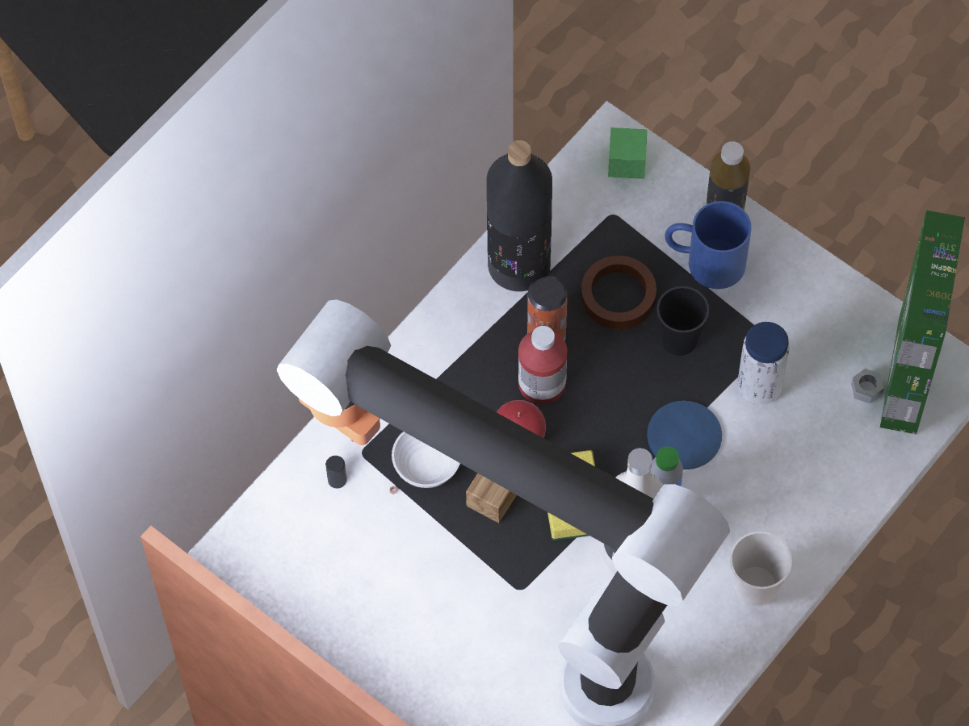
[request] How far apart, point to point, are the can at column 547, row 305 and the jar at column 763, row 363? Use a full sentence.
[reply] From the can at column 547, row 305 to the jar at column 763, row 363 it is 0.30 metres.
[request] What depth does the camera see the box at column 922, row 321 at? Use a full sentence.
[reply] Looking through the camera, the box at column 922, row 321 is about 3.74 metres away.
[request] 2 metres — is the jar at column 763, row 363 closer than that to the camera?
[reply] nope
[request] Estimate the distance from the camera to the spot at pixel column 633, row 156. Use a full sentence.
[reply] The picture puts the spot at pixel column 633, row 156 at a depth of 4.14 metres.
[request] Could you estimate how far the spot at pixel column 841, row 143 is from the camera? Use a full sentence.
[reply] From the lens, the spot at pixel column 841, row 143 is about 5.14 metres away.
